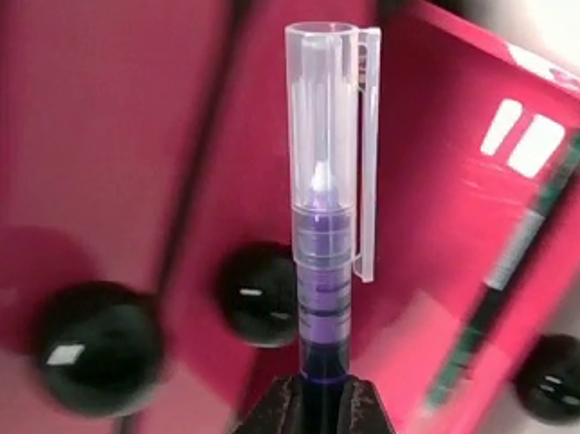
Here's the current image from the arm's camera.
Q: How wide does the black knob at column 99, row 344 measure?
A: 27 mm
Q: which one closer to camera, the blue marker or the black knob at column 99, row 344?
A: The blue marker
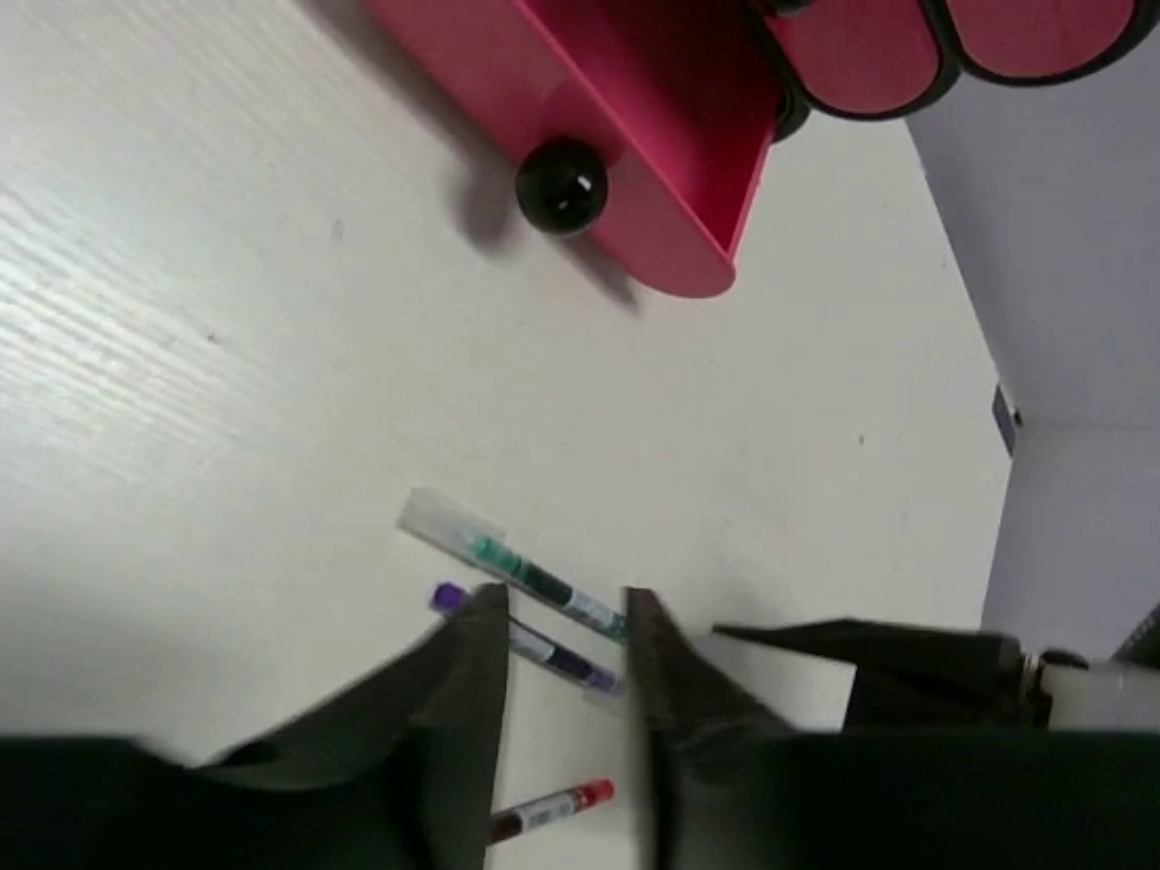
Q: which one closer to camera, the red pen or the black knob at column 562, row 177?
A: The black knob
